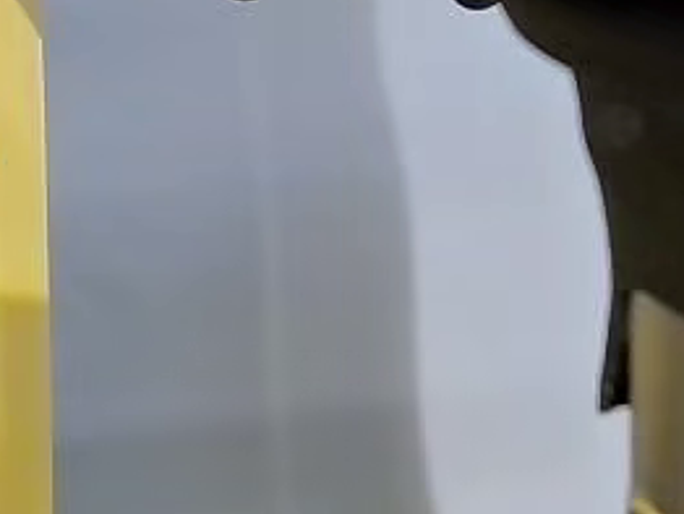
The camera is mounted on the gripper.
camera depth of the spot at (664,397) = 0.078 metres
closest between the spot at (199,199) and the spot at (664,126) = the spot at (664,126)
range to the spot at (661,238) = 0.068 metres
spatial distance the spot at (664,126) to the spot at (343,290) = 0.613 metres
lens-to-spot at (181,311) distance = 0.652 metres
direct distance the spot at (661,238)–the spot at (358,340) = 0.604 metres
depth reading for the spot at (358,340) = 0.668 metres
camera-to-spot at (343,290) distance = 0.671 metres
